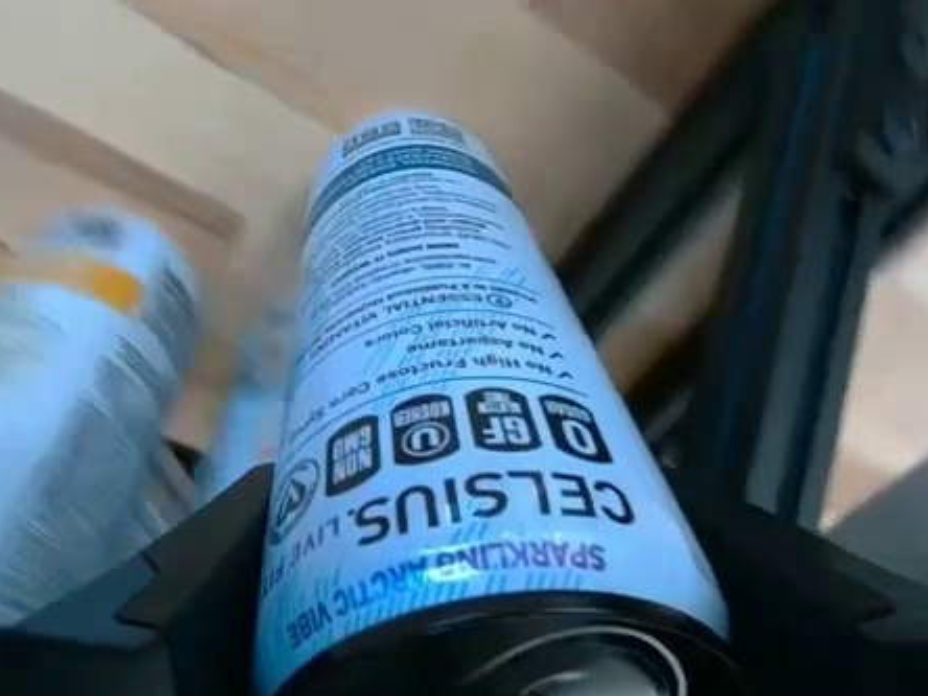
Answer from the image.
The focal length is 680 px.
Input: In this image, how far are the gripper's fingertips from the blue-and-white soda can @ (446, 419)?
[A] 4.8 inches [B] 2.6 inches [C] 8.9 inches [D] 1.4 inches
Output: [D]
